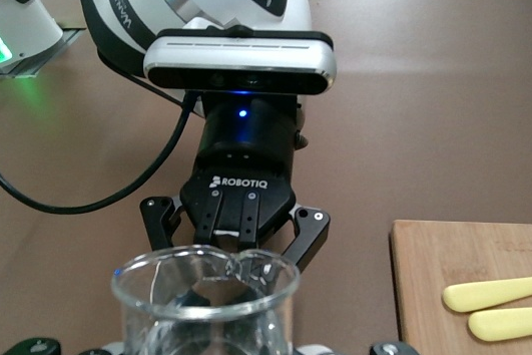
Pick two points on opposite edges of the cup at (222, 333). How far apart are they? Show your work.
Actual size ≈ 5.1 cm
Edges: (124, 333), (291, 333)
Size in pixels = 291 − 124 = 167 px
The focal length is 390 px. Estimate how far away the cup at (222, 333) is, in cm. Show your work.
Distance = focal length × actual size / size in pixels = 390 × 5.1 / 167 = 11.9 cm
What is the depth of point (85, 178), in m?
0.495
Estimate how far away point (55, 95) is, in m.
0.648
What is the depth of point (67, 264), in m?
0.405
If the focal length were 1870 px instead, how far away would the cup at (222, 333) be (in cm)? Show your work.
Distance = focal length × actual size / size in pixels = 1870 × 5.1 / 167 = 57.1 cm
